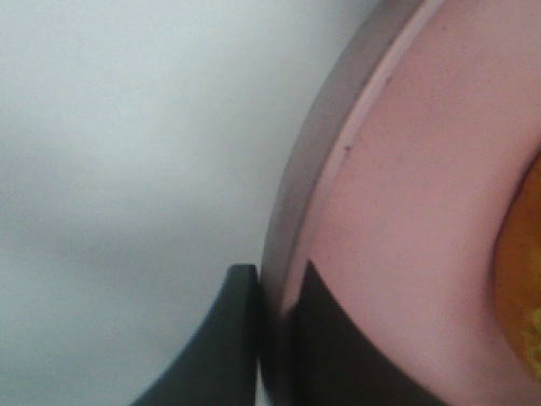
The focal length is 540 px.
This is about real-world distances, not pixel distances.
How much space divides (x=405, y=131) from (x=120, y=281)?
136mm

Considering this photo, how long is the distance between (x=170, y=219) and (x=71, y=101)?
5.8cm

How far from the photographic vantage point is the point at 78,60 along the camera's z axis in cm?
17.8

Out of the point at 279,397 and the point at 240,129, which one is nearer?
the point at 279,397

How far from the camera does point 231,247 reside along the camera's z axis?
0.23 meters

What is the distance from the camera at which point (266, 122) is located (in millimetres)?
214

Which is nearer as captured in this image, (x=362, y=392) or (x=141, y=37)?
(x=362, y=392)

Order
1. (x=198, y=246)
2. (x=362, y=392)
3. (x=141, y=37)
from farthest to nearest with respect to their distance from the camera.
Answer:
1. (x=198, y=246)
2. (x=141, y=37)
3. (x=362, y=392)

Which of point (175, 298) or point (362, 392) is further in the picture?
point (175, 298)

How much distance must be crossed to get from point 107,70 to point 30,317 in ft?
0.31

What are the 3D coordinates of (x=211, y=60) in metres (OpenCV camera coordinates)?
(-0.022, -0.053, 0.196)

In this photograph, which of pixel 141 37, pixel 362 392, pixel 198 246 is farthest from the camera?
pixel 198 246

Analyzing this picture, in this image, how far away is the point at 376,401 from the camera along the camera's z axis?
2.82 inches

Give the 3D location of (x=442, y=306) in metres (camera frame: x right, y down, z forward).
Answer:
(0.044, 0.027, 0.144)

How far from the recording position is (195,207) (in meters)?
0.21

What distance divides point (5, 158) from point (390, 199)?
130mm

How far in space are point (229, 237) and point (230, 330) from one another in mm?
137

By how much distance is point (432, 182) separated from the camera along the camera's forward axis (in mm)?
130

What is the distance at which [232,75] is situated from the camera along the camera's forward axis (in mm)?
201

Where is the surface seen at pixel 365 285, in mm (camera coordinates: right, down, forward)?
(23, 20, 131)

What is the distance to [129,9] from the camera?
0.587ft

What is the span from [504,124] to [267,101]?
0.10 meters

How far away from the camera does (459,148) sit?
128 millimetres
